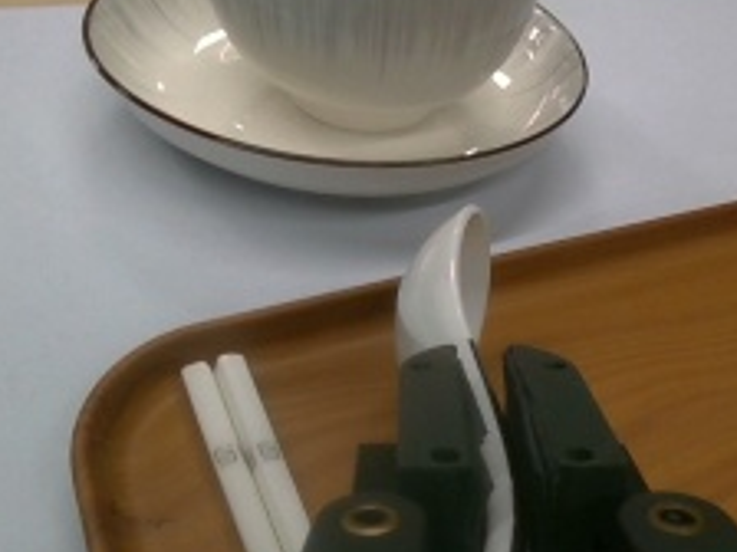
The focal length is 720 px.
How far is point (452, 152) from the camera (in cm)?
26.1
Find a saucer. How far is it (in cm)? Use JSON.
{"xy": [202, 100], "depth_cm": 26.8}
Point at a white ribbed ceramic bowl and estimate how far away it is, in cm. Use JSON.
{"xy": [376, 41], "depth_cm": 20.4}
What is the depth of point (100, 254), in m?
0.211
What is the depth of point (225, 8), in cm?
22.0
